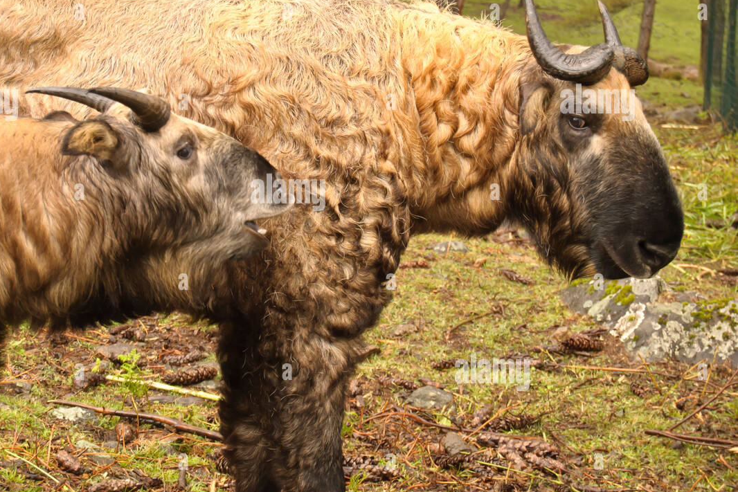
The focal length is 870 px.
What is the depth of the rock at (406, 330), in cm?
627.7
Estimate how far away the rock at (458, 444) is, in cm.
485.9
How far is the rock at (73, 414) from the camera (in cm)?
498.4
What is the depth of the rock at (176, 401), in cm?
527.3
